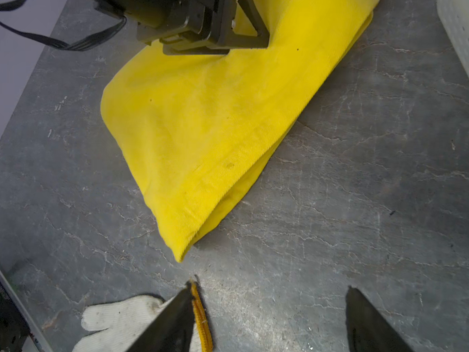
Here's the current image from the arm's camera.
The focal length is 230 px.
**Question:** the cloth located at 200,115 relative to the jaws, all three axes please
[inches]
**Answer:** Left by 3.0 in, up by 1.1 in, forward by 7.7 in

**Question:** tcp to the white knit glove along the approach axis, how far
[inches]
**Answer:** About 4.4 in

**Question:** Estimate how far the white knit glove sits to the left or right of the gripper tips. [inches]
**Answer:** Left by 6.9 in

